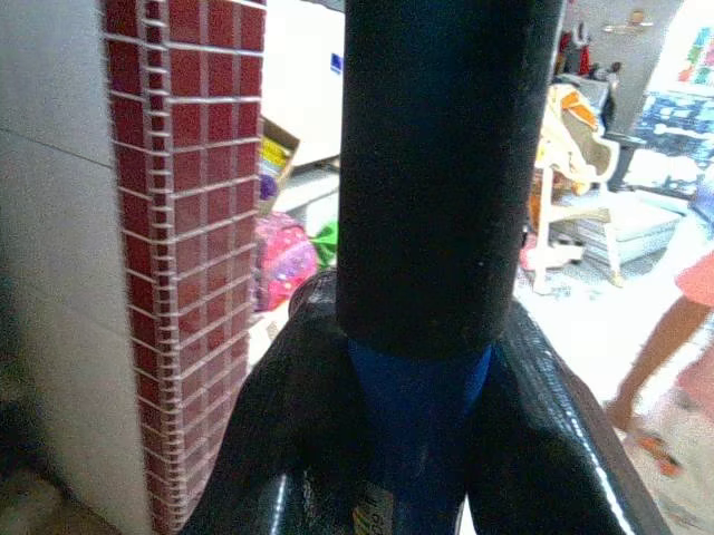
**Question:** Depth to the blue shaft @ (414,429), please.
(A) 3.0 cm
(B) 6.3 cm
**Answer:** (B)

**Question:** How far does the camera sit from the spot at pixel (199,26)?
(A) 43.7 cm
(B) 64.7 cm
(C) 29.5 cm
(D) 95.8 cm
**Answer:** (A)

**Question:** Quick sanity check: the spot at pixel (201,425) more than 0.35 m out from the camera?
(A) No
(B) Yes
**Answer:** (B)

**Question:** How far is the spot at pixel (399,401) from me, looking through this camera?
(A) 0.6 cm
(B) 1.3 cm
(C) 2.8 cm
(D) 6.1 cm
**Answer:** (D)

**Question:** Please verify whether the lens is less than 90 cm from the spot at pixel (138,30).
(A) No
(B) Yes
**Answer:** (B)

